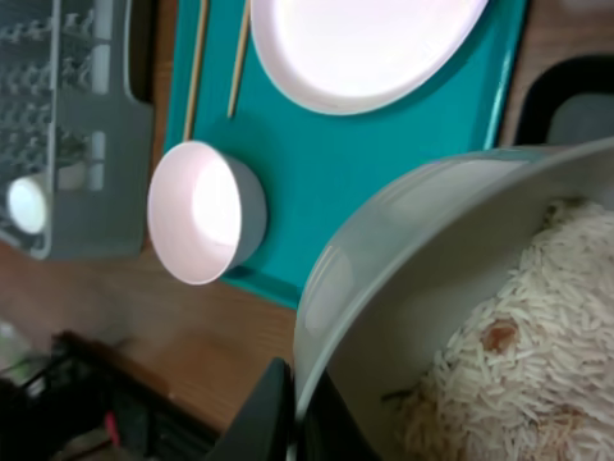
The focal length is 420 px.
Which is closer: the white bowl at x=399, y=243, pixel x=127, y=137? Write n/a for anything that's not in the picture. The white bowl at x=399, y=243.
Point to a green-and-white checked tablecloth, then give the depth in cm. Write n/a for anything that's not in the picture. n/a
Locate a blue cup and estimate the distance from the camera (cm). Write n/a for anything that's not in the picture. n/a
